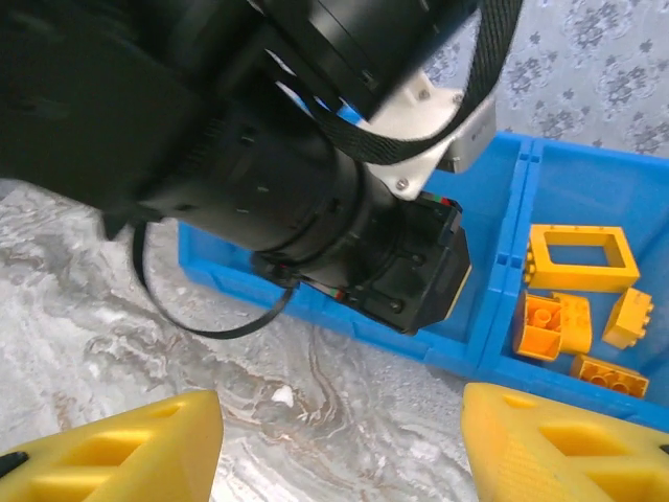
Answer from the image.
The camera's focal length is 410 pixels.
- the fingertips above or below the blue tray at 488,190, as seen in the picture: Below.
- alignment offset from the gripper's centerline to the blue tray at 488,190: Right: 0.176 metres, then down: 0.065 metres.
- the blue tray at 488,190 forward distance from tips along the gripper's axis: 0.385 metres.
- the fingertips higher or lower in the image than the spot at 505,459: Higher.
